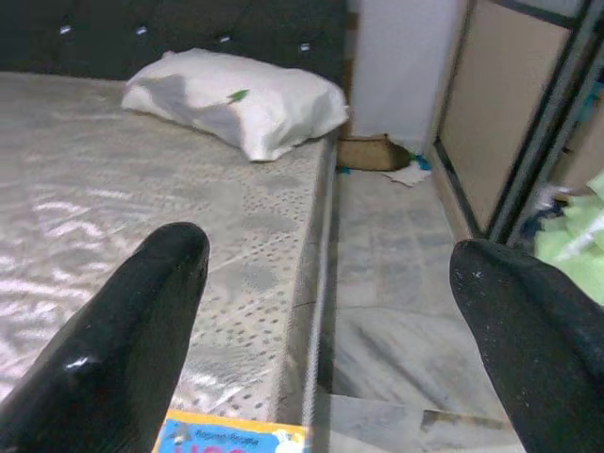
How far is pixel (72, 286) from where the picture was taken? Round it.
Answer:
About 57 cm from the camera.
How far away from the viewer does pixel (561, 368) sit? Round it.
Answer:
Somewhere near 6 cm.
How far away from the viewer does pixel (82, 211) sit? Round it.
Answer:
Approximately 73 cm.
the camera and pixel (545, 417) less than 20 cm apart?
Answer:
Yes.
